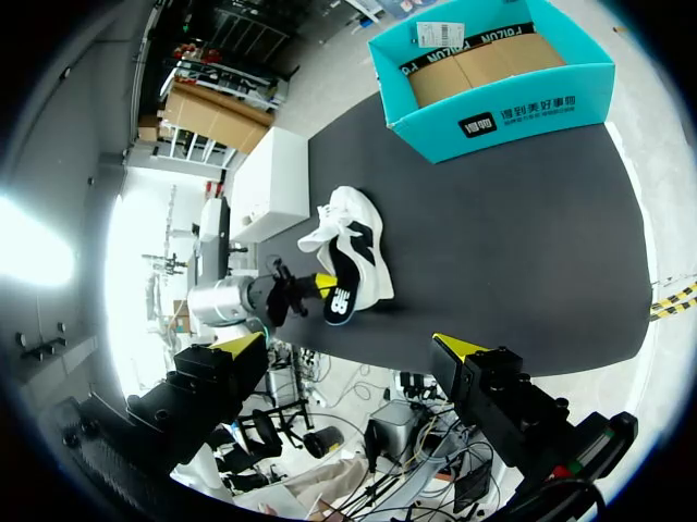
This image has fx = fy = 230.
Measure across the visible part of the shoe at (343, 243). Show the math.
Real size ≈ 23.4 cm
Endpoints: (328, 204), (367, 306)
Apparent size = √((367 − 328)² + (306 − 204)²) = 109 px
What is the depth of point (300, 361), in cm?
198.1
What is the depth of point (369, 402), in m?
1.410
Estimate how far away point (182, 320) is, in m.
3.253
